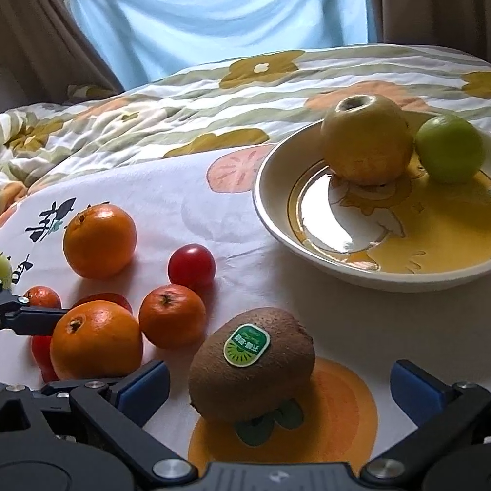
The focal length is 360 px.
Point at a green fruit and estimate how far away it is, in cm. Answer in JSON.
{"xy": [447, 148], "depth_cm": 22.6}
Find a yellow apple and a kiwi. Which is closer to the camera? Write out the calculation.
Yellow apple: pixel (365, 138), depth ≈ 23.3 cm
Kiwi: pixel (251, 364), depth ≈ 15.5 cm
Compare the depths: 15.5 < 23.3
Closer to the camera: kiwi
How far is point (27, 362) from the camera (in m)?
0.226
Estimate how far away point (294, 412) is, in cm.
17.2
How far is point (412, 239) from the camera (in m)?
0.224
